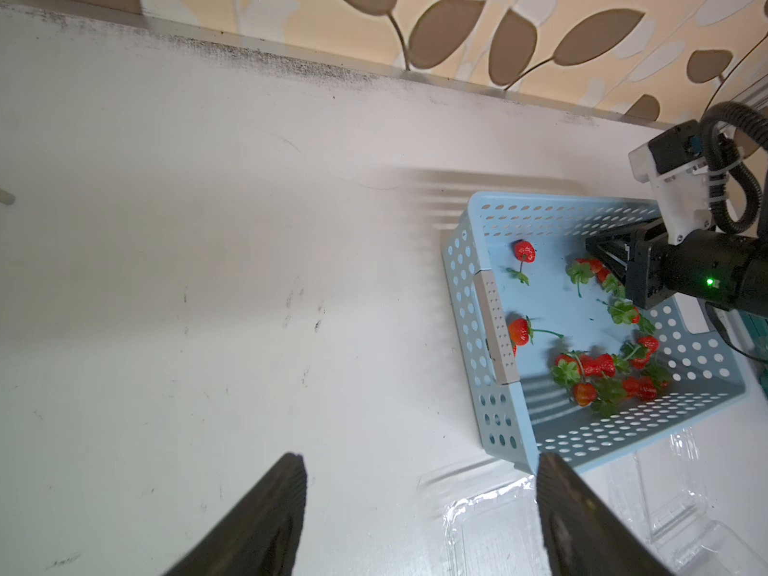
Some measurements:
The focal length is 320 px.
- How far to go forward till I'm level with the blue basket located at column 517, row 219?
(A) 137 mm (B) 254 mm (C) 74 mm
- B
- What's the sideways correction so the jaws line up with the blue basket?
(A) 96 mm right (B) 96 mm left
- A
- In this picture, the strawberry located at column 584, row 392 is left of the gripper or right?
(A) left (B) right
- B
- Would the strawberry located at column 584, row 392 remain out ahead of the end effector after it moves 110 mm forward?
(A) No (B) Yes
- B
